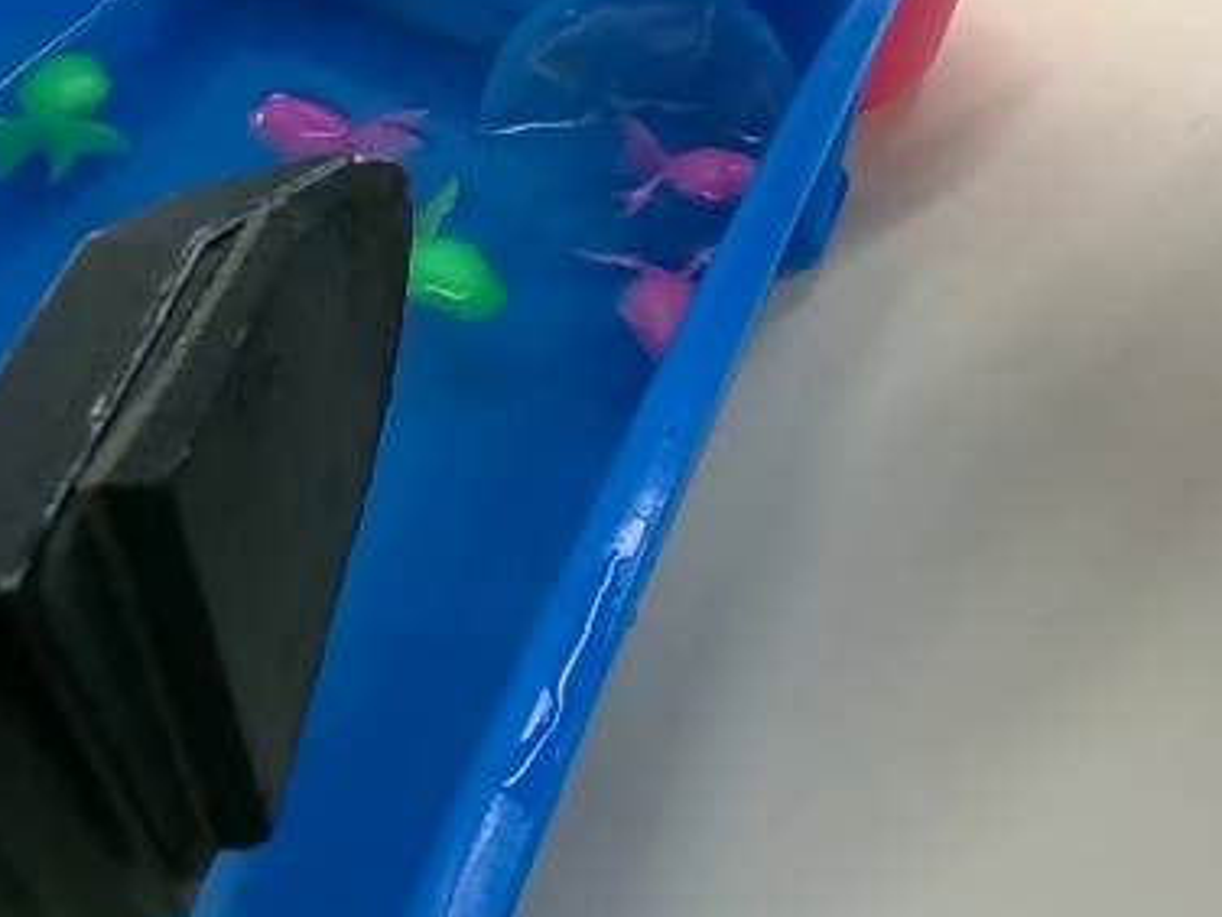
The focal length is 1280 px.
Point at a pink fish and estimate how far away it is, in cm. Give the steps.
Location: (307, 131)
Opposite edges: (250, 123), (418, 144)
Size in pixels = √((418 - 250)² + (144 - 123)²) = 169 px
Actual size ≈ 3.8 cm
Depth = focal length × actual size / size in pixels = 1280 × 3.8 / 169 = 28.8 cm
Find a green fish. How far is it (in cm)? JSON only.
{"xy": [63, 92], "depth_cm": 27.5}
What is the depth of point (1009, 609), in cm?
24.1
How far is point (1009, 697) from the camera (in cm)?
22.7
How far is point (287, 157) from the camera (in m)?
0.29
